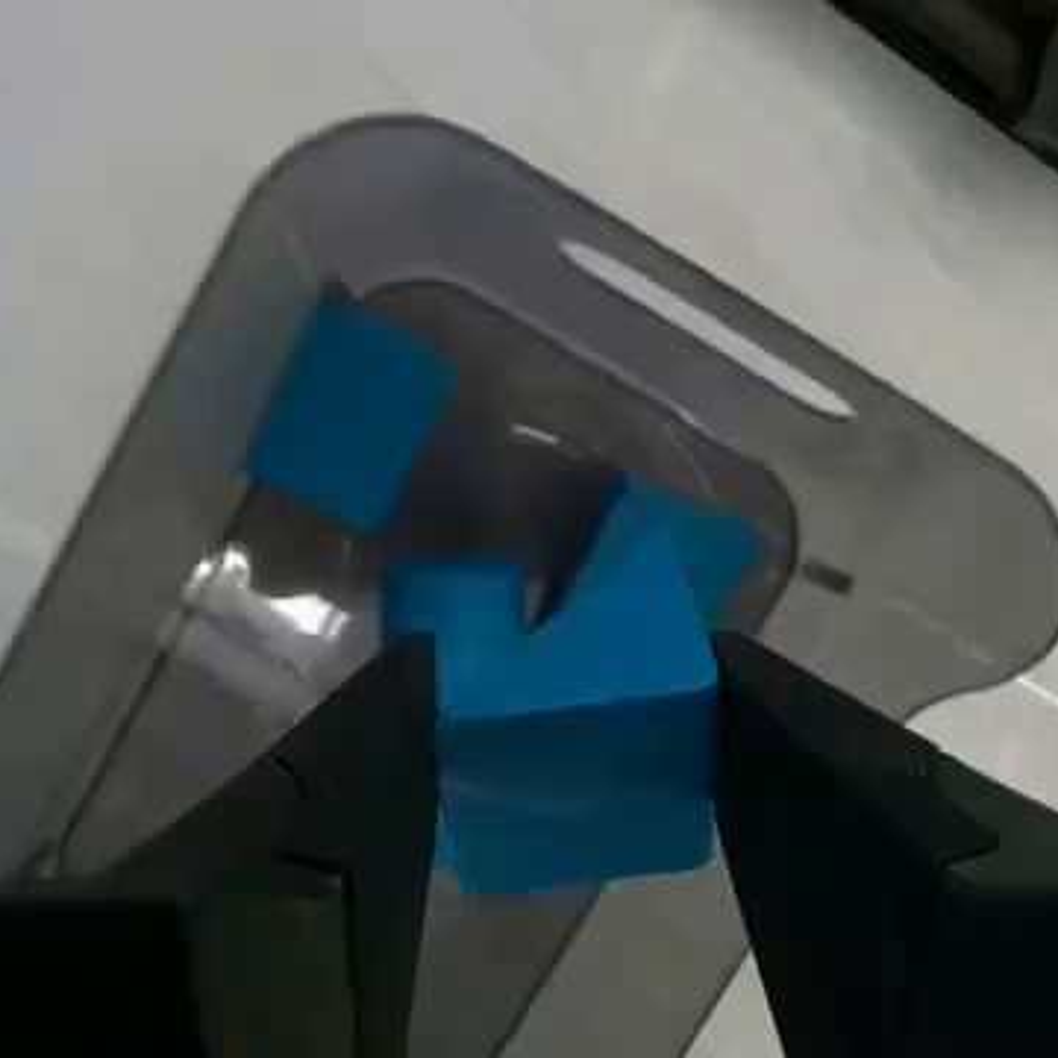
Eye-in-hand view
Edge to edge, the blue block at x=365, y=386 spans 3cm.
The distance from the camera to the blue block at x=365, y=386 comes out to 20cm.
